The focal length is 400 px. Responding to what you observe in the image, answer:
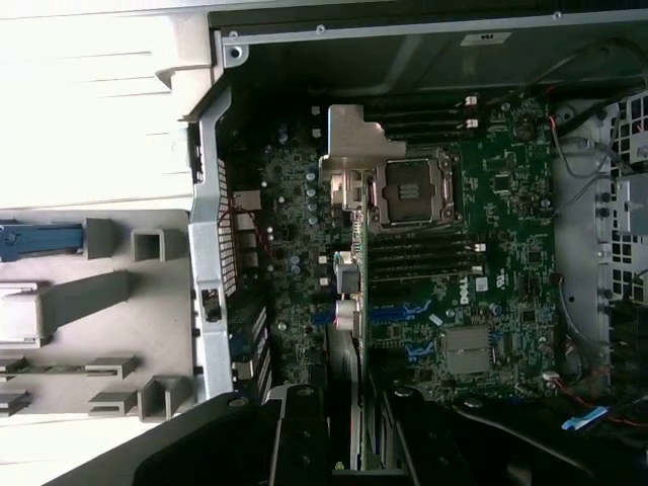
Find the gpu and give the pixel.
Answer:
(348, 272)

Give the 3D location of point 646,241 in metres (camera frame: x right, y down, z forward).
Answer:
(0.293, -0.006, 0.356)

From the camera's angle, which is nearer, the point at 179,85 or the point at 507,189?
the point at 179,85

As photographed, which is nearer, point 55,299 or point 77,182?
point 55,299

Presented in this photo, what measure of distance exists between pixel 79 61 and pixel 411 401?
446 millimetres

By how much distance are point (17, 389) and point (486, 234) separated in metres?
0.494

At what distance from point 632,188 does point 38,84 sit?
1.765 feet

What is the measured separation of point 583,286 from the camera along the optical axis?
40.7cm

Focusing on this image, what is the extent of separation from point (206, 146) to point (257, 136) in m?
0.139

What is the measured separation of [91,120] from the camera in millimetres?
390

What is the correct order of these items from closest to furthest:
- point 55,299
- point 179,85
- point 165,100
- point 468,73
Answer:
point 179,85
point 55,299
point 468,73
point 165,100

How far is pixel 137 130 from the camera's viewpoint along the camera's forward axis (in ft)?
1.283

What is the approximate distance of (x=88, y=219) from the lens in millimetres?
356

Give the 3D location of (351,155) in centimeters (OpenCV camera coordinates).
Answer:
(0.9, -3.0, 12.8)

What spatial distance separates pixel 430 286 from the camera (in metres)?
0.388

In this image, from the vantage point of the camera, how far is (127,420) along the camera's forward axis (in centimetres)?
41.3

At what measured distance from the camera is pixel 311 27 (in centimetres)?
22.6

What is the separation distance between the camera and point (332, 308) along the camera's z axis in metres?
0.391
